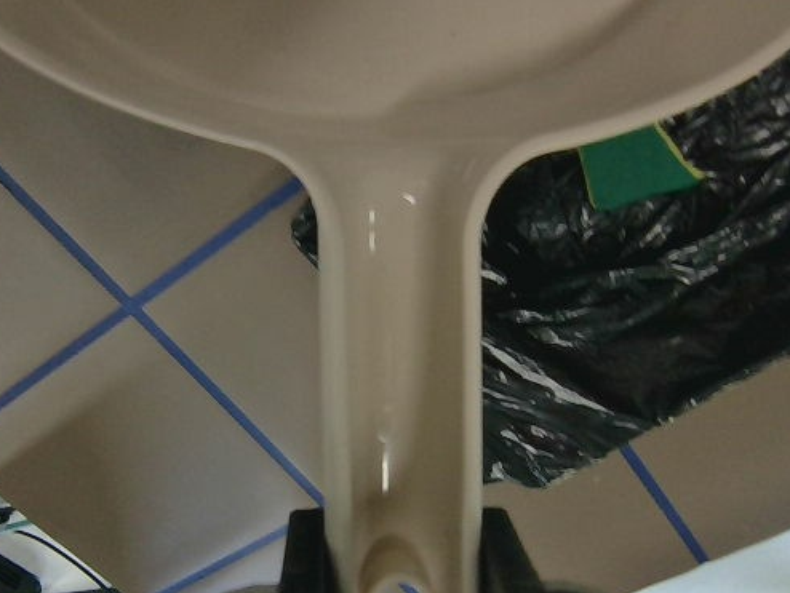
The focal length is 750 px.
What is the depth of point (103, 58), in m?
0.168
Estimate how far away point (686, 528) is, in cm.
59.1
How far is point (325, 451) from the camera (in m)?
0.149
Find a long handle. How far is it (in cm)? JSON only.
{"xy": [400, 246], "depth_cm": 14.7}
